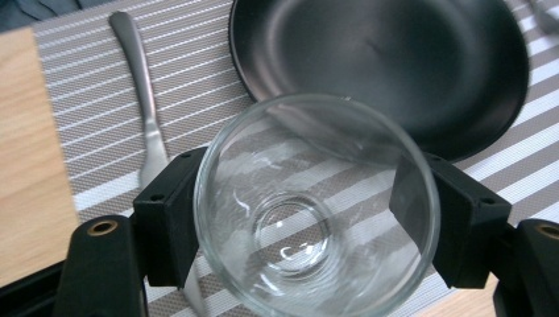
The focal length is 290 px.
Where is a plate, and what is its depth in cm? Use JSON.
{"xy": [382, 60], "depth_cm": 21.4}
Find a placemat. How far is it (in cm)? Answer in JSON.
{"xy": [79, 79], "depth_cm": 20.7}
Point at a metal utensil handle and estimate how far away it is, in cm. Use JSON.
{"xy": [141, 85], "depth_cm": 20.2}
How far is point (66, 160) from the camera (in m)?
0.186
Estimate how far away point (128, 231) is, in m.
0.067
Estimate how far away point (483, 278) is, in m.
0.076
